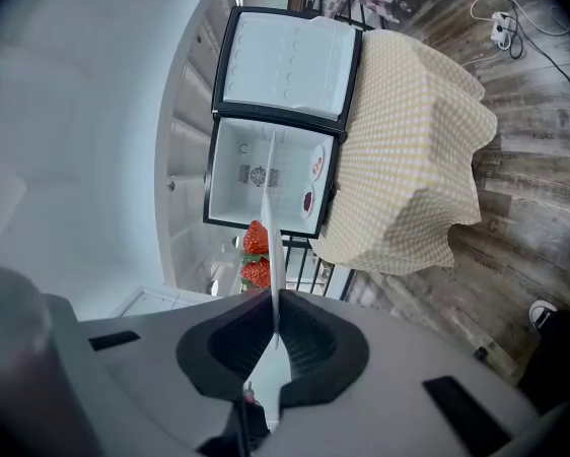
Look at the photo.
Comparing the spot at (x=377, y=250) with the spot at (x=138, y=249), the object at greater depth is the spot at (x=138, y=249).
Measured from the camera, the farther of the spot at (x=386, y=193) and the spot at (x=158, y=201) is the spot at (x=158, y=201).
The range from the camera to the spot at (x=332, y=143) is 50.5 cm.
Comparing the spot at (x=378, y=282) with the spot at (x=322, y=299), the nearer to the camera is the spot at (x=322, y=299).
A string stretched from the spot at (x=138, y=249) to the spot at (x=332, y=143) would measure 220.2 cm.
